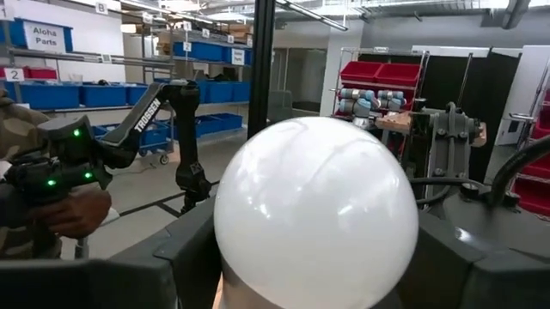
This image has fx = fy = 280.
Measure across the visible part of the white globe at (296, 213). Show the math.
Actual size ≈ 5.6 cm
Endpoints: (215, 213), (417, 213)
Size in the image = 417 − 215 = 202 px
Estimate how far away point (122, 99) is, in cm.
270.2
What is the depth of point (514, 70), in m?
3.024
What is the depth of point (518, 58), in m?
3.019
